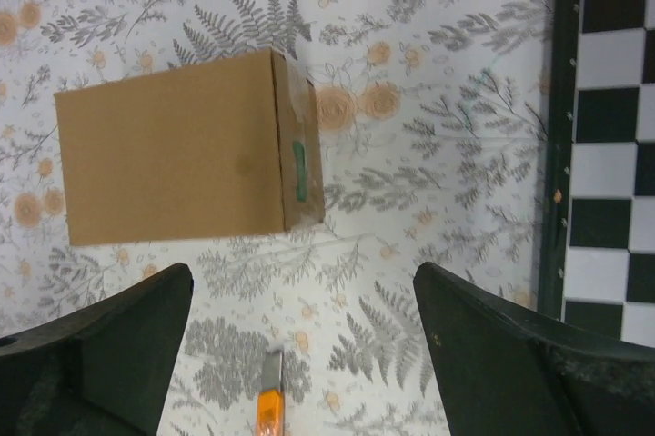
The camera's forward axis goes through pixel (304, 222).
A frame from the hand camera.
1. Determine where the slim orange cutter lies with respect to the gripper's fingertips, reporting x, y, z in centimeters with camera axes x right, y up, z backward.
[-2.5, -13.9, -19.8]
